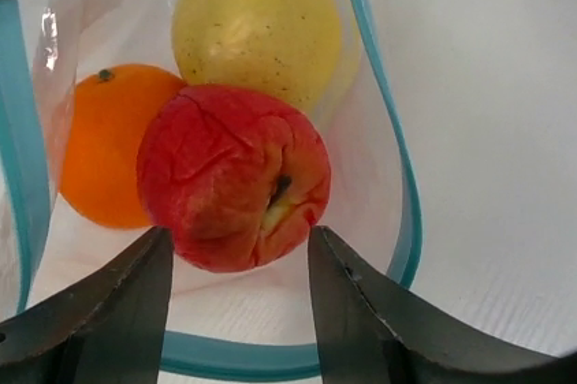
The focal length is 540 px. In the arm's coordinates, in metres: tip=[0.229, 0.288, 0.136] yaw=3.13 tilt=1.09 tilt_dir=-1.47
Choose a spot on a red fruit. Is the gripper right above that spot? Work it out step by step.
Red fruit: at (231, 167)
Spot straight below the gripper: (254, 242)
Gap right in the image ≈ -0.004 m
Gap up in the image ≈ 0.022 m
Image right, in the arm's axes = (cos(yaw), sin(yaw)) = (cos(3.13), sin(3.13)) = (-1.000, 0.012)
Image up, in the arm's axes = (-sin(yaw), cos(yaw)) = (-0.012, -1.000)
Move = gap right * image right + gap up * image up = -0.004 * (-1.000, 0.012) + 0.022 * (-0.012, -1.000) = (0.004, -0.022) m
New position = tip + move = (0.229, 0.288) + (0.004, -0.022) = (0.233, 0.266) m
Length of the move = sqrt(0.004^2 + (-0.022)^2) = 0.022 m
Lined up (within 0.02 m)? 0.022 >= 0.02, so no
